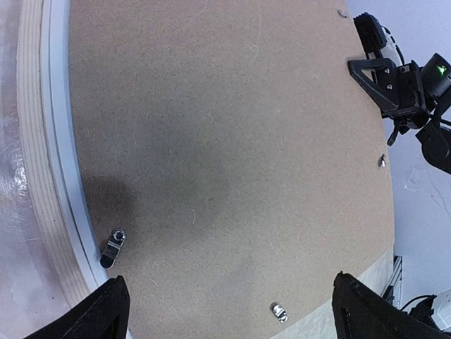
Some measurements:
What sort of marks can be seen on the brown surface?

Faint, pale scratches and scuffs

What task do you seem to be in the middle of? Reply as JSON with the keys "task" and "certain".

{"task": "possibly picking up or moving small metallic parts on a brown surface", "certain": false}

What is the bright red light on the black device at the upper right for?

The light is green, not red; its purpose isn't clear.

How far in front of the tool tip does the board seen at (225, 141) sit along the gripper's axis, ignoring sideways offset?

approximately 10.1 centimetres

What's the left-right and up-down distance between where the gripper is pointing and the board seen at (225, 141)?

0.1 centimetres to the left / 2.9 centimetres up

